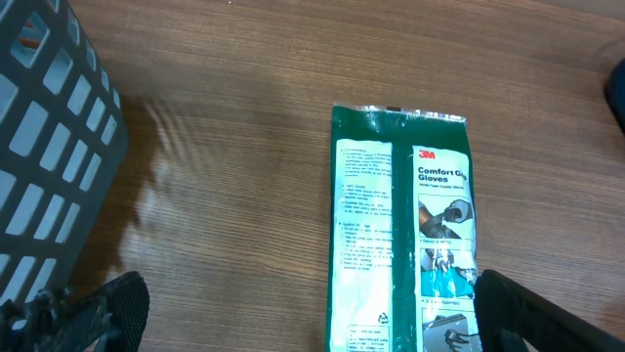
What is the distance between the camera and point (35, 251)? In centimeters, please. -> Maybe 17.9 centimeters.
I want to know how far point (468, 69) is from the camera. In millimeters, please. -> 354 millimeters from the camera.
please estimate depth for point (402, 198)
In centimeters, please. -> Roughly 27.7 centimeters from the viewpoint.
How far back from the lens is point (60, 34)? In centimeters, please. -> About 16.3 centimeters from the camera.
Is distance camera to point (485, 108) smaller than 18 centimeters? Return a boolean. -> False
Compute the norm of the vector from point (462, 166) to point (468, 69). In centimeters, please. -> Looks like 13.2 centimeters.
